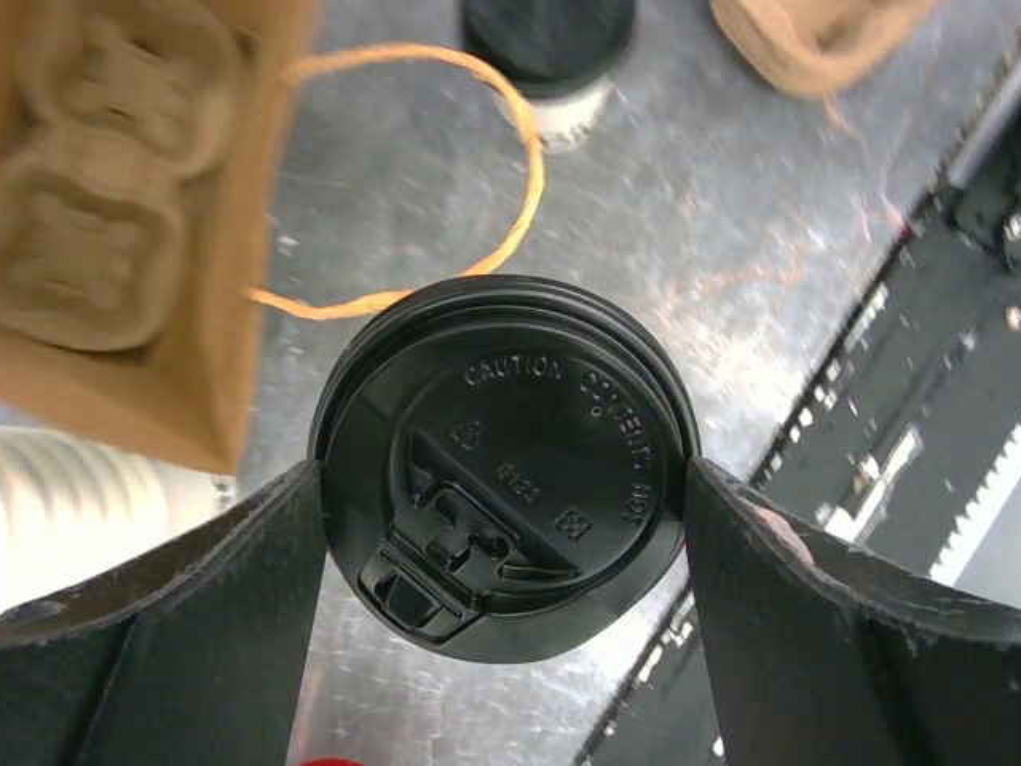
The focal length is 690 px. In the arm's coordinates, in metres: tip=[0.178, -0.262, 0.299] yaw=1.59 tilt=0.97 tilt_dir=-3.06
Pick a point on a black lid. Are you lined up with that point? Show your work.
Black lid: at (506, 430)
Spot straight below the gripper: (506, 471)
Error right in the image: about 0.001 m
Error up in the image: about 0.009 m
Image right, in the arm's axes = (cos(yaw), sin(yaw)) = (cos(1.59), sin(1.59)) = (-0.019, 1.000)
Image up, in the arm's axes = (-sin(yaw), cos(yaw)) = (-1.000, -0.019)
Move = error right * image right + error up * image up = 0.001 * (-0.019, 1.000) + 0.009 * (-1.000, -0.019) = (-0.009, 0.001) m
Target = tip + move = (0.178, -0.262) + (-0.009, 0.001) = (0.169, -0.261) m
Length of the move = sqrt((-0.009)^2 + 0.001^2) = 0.009 m
Lined up (within 0.02 m)? 0.009 < 0.02, so yes
